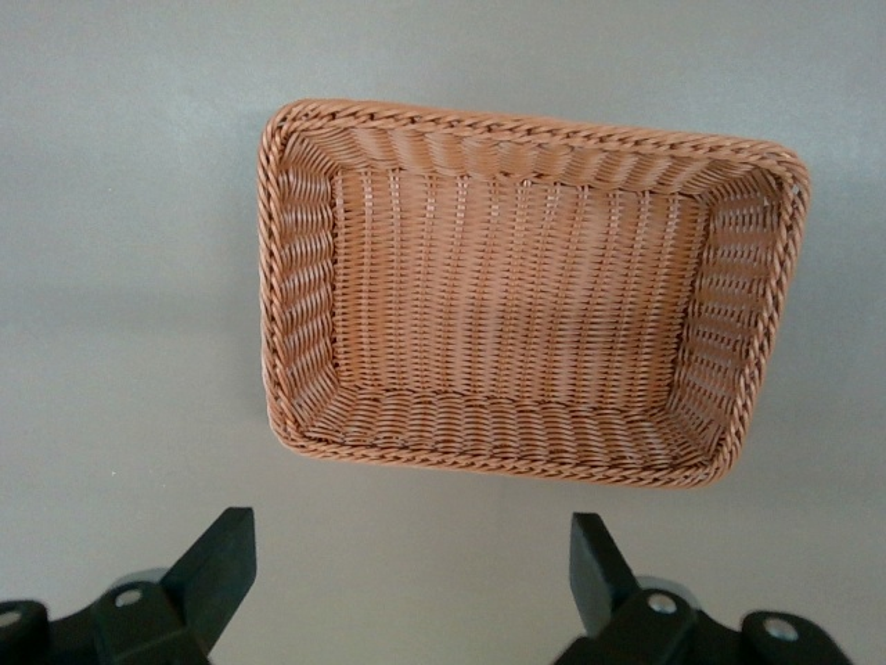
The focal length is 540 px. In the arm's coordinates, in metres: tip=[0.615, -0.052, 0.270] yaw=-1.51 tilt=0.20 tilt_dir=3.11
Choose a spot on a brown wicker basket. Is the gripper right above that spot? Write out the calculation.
Brown wicker basket: at (505, 294)
Going straight down, the gripper lands at: (439, 320)
Offset right in the image ≈ 0.052 m
Offset up in the image ≈ 0.021 m
Image right, in the arm's axes = (cos(yaw), sin(yaw)) = (cos(-1.51), sin(-1.51)) = (0.061, -0.998)
Image up, in the arm's axes = (-sin(yaw), cos(yaw)) = (0.998, 0.061)
Move = offset right × image right + offset up × image up = 0.052 × (0.061, -0.998) + 0.021 × (0.998, 0.061) = (0.024, -0.051) m
Target = tip + move = (0.615, -0.052) + (0.024, -0.051) = (0.639, -0.103) m
Distance to move = √(0.024² + (-0.051)²) = 0.056 m
Lined up (within 0.02 m)? 0.056 ≥ 0.02, so no
